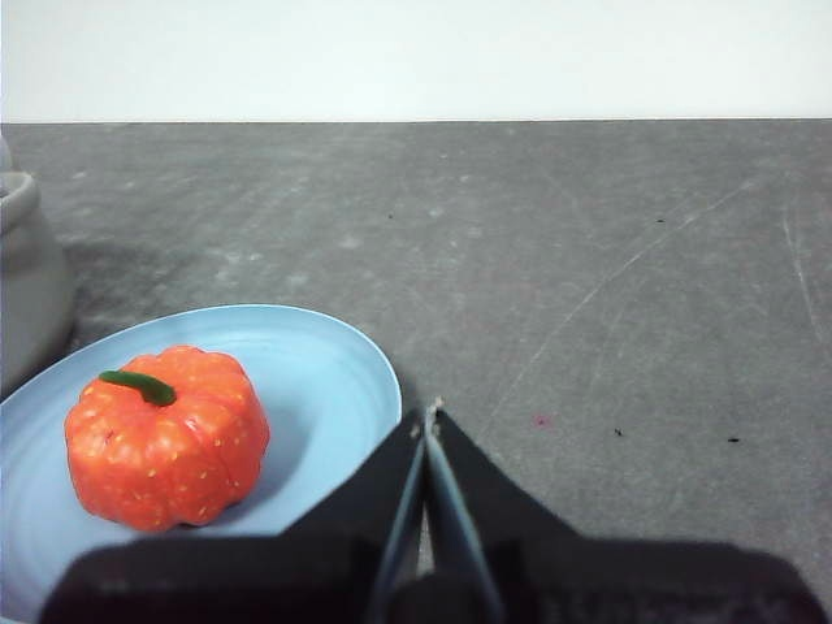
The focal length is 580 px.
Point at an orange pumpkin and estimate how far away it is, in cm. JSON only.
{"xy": [165, 432], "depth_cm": 22.3}
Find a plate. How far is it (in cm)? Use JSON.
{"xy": [325, 382], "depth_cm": 32.0}
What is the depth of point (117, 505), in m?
0.222
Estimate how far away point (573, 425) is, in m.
0.289
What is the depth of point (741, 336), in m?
0.339
